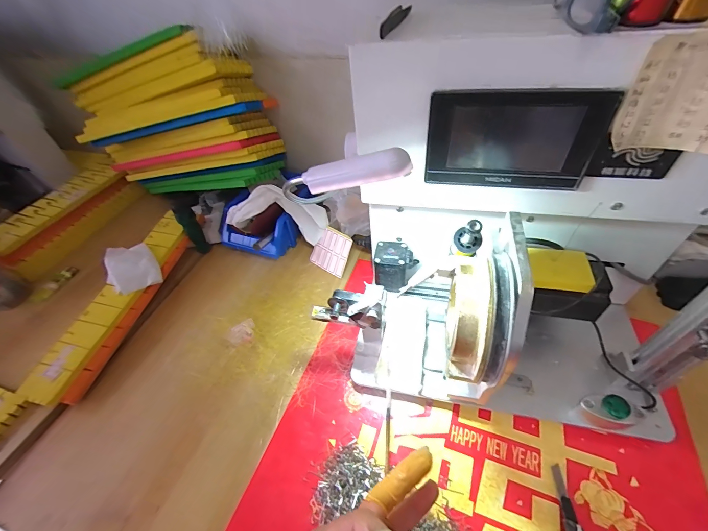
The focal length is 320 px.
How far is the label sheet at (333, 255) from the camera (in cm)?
54.6
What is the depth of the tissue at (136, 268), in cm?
51.5
